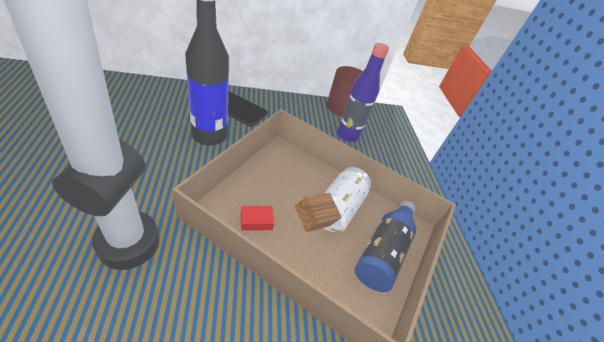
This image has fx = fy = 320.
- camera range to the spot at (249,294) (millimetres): 483
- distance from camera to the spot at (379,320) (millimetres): 490
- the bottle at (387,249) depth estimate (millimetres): 506
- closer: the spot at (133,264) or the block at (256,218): spot at (133,264)
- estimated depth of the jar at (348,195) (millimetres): 563
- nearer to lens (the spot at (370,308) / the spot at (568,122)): spot at (370,308)
